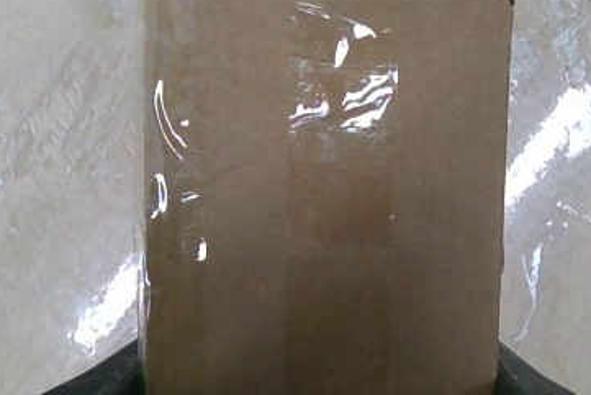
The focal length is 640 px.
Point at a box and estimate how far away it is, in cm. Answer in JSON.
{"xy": [326, 105], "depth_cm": 10.4}
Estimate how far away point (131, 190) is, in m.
0.284
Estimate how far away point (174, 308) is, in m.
0.105
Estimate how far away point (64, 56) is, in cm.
27.6
